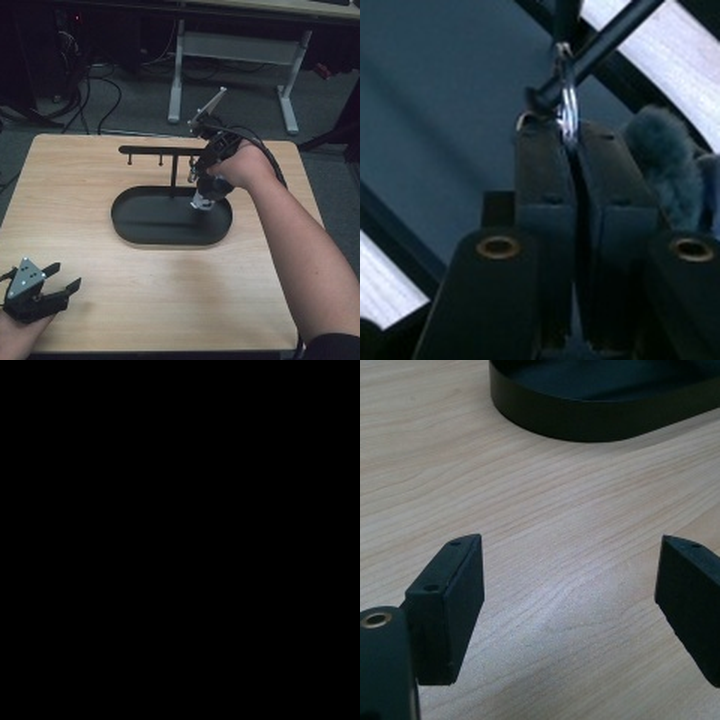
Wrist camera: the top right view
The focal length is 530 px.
[INFO] closest to lens, the spot at pixel (440, 100) or the spot at pixel (605, 341): the spot at pixel (605, 341)
[INFO] which farther the spot at pixel (520, 68) vs the spot at pixel (467, 257): the spot at pixel (520, 68)
[INFO] camera range to the spot at pixel (361, 148): 288 millimeters
[INFO] the spot at pixel (682, 18) camera range: 293 millimeters
